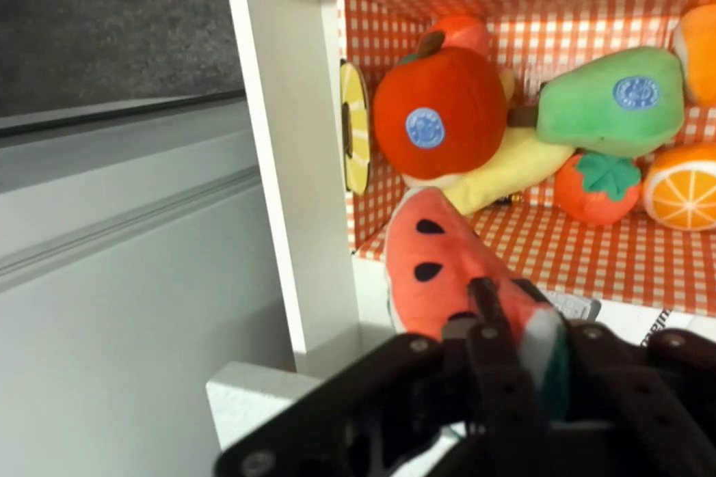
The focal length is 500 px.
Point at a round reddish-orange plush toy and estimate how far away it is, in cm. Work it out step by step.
Location: (439, 108)
Edge pixels: (391, 164), (490, 63)
Size in the image = sqrt((490 - 391)**2 + (164 - 63)**2) = 141 px
Actual size ~ 7.7 cm
Depth = focal length * actual size / size in the image = 500 * 7.7 / 141 = 27.3 cm
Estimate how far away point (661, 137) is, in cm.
27.7
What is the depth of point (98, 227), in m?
0.363
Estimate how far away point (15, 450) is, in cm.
32.2
